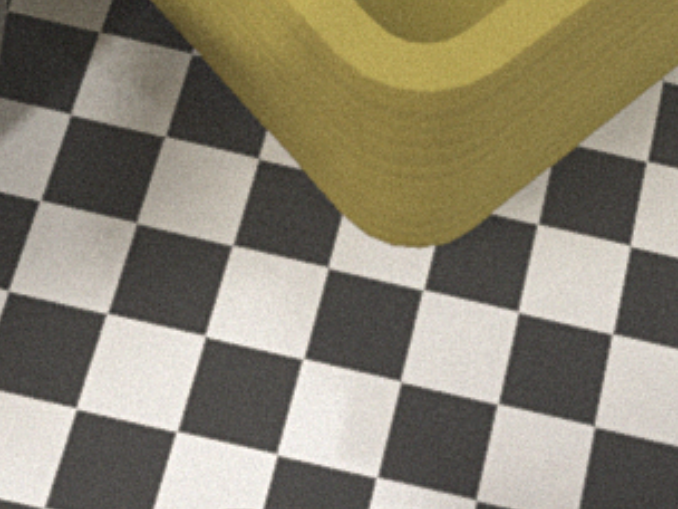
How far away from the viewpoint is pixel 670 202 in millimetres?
138

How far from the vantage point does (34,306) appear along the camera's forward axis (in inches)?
5.35

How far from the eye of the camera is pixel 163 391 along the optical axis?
13.2cm

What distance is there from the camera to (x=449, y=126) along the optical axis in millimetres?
111

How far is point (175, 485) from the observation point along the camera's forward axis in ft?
0.423

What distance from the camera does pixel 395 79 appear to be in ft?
0.344

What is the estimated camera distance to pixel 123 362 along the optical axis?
0.438 ft

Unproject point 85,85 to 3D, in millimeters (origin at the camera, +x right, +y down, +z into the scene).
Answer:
(-27, -18, 144)

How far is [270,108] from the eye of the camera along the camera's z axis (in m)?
0.135

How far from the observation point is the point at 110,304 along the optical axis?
0.136m
